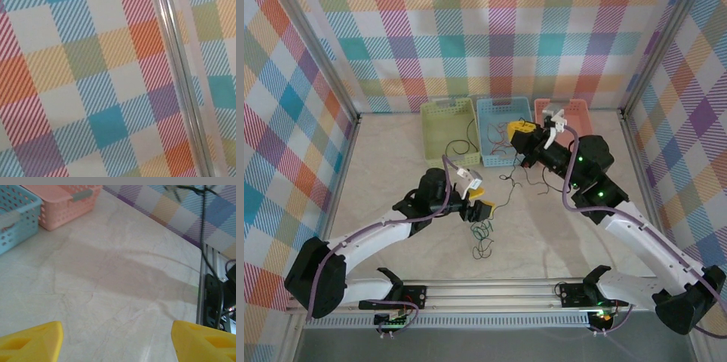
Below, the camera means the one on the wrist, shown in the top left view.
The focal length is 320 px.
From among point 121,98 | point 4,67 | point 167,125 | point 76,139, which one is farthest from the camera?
point 167,125

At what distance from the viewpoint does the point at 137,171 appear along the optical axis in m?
0.837

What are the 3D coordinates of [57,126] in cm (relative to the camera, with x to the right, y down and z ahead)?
(-13.3, 8.7, 74.4)

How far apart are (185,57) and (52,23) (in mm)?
348

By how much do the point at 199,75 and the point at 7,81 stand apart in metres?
0.460

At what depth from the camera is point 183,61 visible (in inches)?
33.97

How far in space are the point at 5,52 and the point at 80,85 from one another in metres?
0.168

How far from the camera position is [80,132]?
0.768 metres

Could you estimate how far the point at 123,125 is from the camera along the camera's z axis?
0.817 meters

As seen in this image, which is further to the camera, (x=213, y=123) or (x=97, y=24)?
(x=213, y=123)

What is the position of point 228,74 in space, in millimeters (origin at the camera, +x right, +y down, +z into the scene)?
(262, -35, 743)

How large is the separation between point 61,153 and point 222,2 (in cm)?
49.2

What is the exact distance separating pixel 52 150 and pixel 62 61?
0.199 metres

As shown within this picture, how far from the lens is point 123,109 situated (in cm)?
81.6

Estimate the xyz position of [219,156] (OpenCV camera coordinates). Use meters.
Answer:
(0.286, 0.191, 0.873)

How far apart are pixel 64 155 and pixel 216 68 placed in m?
0.417

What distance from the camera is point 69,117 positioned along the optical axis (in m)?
0.756

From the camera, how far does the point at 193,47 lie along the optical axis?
0.825 metres

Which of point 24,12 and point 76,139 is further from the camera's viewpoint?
point 76,139

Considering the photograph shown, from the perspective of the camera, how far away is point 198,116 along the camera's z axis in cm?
88.8

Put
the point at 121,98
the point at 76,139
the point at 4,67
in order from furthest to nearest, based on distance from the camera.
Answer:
the point at 121,98 → the point at 76,139 → the point at 4,67

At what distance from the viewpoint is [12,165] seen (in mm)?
703

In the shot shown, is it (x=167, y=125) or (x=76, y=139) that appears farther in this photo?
(x=167, y=125)
